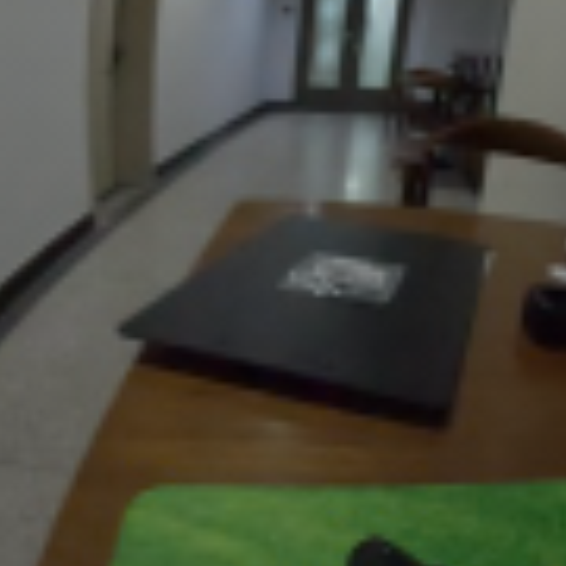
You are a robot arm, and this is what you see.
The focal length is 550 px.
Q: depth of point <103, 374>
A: 165.5 cm
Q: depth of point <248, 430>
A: 29.5 cm
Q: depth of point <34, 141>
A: 218.7 cm
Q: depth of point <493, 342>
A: 37.6 cm
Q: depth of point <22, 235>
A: 220.0 cm
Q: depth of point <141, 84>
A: 334.5 cm
